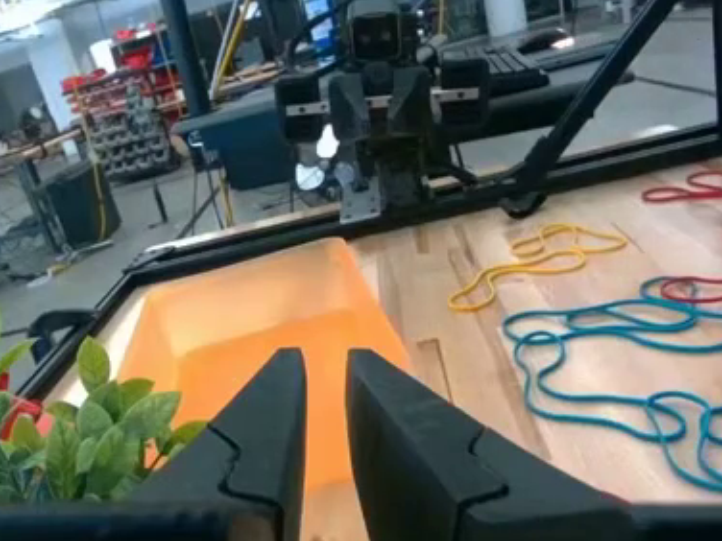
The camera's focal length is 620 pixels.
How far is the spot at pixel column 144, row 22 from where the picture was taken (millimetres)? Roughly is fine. It's roughly 3764 millimetres from the lens.
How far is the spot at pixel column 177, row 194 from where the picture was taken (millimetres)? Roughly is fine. It's roughly 3586 millimetres from the lens.
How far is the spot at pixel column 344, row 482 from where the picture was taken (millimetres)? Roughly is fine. It's roughly 303 millimetres from the lens.
